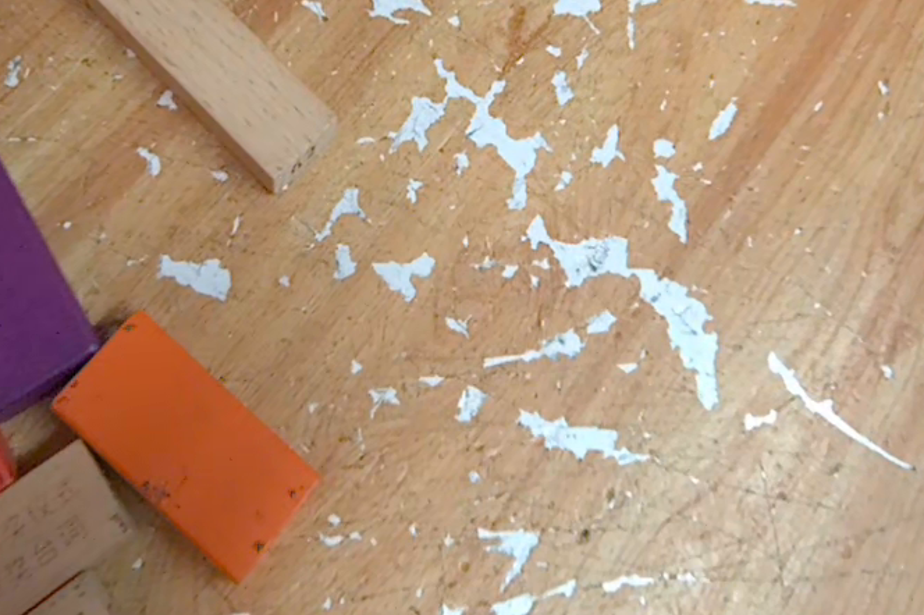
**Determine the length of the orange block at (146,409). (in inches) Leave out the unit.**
2.4

